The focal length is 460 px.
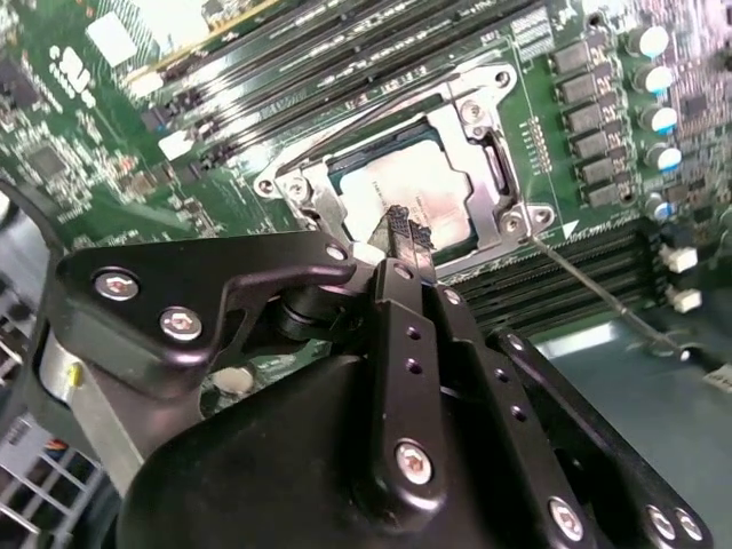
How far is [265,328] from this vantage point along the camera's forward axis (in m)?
0.108

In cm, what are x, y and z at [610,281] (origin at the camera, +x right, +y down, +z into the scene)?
(10.3, 0.4, 19.0)

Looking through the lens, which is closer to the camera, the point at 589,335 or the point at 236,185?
the point at 236,185

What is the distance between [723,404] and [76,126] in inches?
10.04

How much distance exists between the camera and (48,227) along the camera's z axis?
0.178 m

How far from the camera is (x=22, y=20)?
150 millimetres

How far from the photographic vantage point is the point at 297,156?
168 millimetres

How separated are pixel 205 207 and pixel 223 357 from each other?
105 millimetres

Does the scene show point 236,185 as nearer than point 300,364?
Yes

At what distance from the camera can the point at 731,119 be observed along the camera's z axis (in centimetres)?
15.7

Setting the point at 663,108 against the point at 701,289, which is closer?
the point at 663,108

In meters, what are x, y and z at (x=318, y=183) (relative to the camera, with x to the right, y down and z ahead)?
(-0.017, -0.033, 0.169)

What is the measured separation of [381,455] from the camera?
0.060 metres

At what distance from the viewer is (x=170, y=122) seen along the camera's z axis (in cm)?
15.2

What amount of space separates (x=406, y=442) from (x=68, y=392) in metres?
0.054

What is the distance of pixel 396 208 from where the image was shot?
165 millimetres

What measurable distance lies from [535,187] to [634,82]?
4.6cm

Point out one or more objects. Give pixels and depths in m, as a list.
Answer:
- motherboard (69, 172): 0.178 m
- cpu (423, 184): 0.166 m
